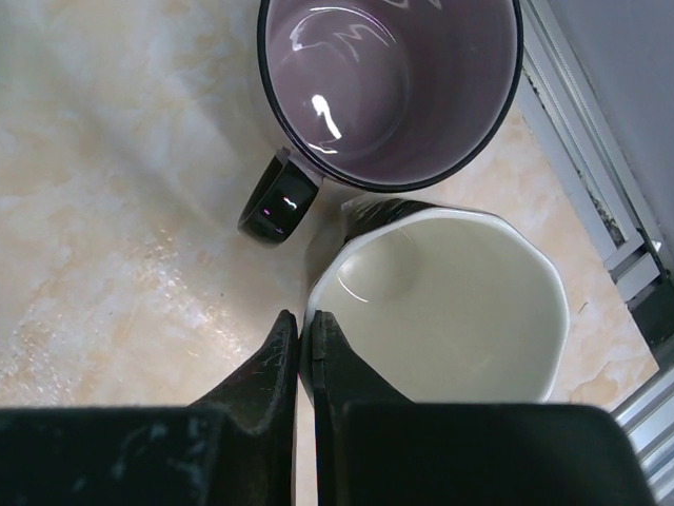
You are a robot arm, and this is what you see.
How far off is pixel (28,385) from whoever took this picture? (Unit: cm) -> 21.9 centimetres
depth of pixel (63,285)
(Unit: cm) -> 21.3 centimetres
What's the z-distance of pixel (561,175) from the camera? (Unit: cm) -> 28.6 centimetres
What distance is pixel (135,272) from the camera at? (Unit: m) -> 0.221 metres
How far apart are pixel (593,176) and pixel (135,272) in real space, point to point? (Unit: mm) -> 283 millimetres
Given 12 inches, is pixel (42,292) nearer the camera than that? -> yes
